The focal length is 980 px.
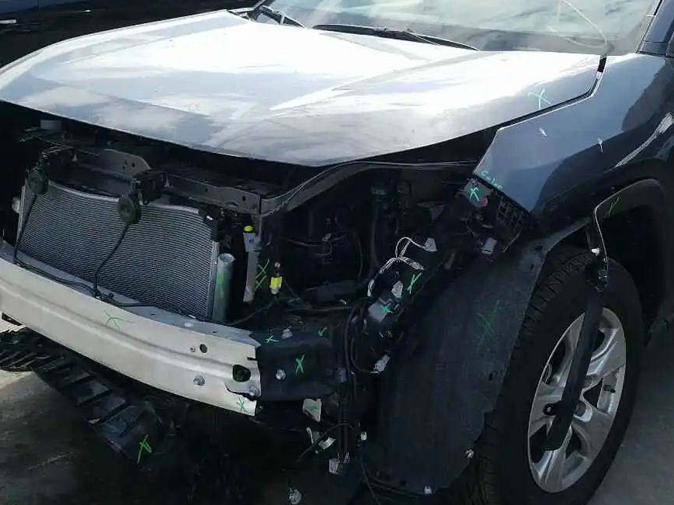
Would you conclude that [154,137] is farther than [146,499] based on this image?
No

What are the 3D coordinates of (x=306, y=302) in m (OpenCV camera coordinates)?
(-0.08, 0.13, 2.63)

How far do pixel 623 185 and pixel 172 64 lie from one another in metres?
1.41

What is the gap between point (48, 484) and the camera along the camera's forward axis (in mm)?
3289

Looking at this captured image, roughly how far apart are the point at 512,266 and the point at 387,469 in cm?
63

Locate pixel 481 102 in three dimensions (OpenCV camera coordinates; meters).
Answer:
(0.39, -0.40, 2.60)

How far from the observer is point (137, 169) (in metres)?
2.75

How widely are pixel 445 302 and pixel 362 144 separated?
0.50 m

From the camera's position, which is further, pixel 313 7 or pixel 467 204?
pixel 313 7

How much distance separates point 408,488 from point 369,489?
10 centimetres

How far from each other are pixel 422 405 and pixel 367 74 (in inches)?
39.0

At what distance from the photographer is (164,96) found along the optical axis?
2.70 metres

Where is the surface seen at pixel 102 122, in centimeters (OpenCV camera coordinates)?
(-62, -34, 263)

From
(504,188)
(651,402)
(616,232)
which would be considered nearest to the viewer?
(504,188)

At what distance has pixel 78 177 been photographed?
3029 mm

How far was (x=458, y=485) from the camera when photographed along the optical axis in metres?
2.71

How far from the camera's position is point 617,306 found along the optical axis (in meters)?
3.02

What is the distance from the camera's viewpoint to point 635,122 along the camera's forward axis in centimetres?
293

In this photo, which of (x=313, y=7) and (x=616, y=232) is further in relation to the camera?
(x=313, y=7)

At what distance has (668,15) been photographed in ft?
10.5

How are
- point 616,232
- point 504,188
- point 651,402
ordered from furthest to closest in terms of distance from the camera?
point 651,402 → point 616,232 → point 504,188

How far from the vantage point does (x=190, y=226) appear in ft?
8.85

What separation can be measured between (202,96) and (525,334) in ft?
3.57
